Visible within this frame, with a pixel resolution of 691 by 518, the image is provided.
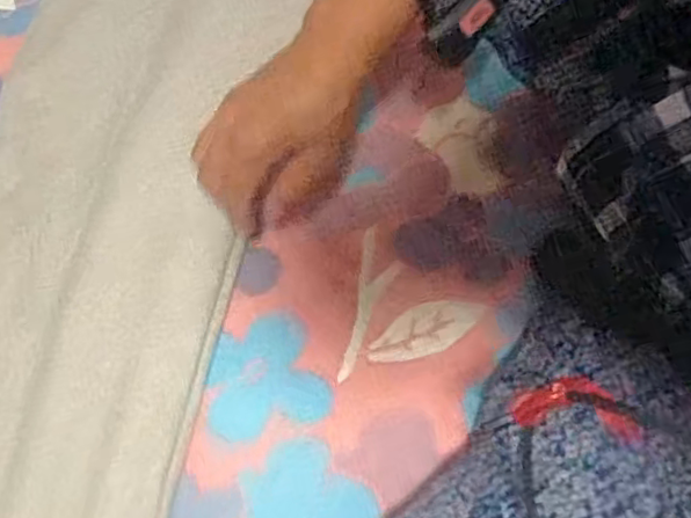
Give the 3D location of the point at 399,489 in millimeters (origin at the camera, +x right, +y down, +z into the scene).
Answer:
(32, 145, 493)

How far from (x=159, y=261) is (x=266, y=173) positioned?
0.146 metres

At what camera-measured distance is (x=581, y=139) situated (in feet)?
1.518

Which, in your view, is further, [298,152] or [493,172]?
[493,172]

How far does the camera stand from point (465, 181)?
556 mm

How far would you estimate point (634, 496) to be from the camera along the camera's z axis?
40.0 cm

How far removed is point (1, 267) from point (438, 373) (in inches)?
12.74

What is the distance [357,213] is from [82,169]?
217 mm

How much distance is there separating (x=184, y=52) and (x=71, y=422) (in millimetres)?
293

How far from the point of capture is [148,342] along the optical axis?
0.505 metres

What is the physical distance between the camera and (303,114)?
41.8 cm

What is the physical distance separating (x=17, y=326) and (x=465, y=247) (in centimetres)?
33.1

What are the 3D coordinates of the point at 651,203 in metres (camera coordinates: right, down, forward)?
(0.163, -0.033, 0.396)

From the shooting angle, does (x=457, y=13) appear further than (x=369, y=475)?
No

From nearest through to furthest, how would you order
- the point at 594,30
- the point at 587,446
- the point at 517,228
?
the point at 587,446 < the point at 594,30 < the point at 517,228

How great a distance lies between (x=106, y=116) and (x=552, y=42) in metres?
0.353

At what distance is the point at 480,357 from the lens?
0.524 m

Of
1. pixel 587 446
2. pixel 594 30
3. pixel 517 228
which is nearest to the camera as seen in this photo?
pixel 587 446

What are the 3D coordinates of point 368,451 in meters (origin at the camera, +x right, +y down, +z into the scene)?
(0.012, 0.124, 0.500)

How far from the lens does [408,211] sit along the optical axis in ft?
1.800

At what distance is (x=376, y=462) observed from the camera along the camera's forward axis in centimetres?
49.8

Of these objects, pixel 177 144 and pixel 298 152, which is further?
pixel 177 144

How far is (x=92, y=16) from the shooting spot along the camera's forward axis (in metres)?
0.548
